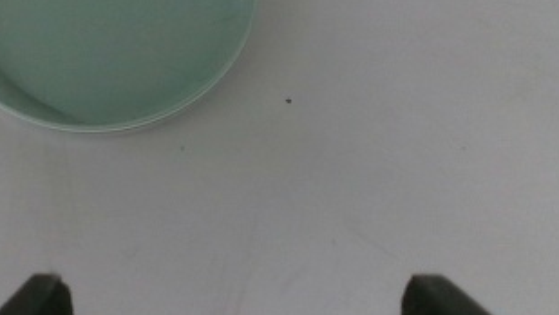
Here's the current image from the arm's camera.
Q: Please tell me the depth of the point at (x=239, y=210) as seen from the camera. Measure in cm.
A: 45.7 cm.
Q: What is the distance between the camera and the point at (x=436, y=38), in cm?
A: 50.7 cm.
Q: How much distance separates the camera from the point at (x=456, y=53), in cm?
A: 50.4 cm.
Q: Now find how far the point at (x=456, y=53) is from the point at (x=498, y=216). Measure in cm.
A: 10.2 cm.
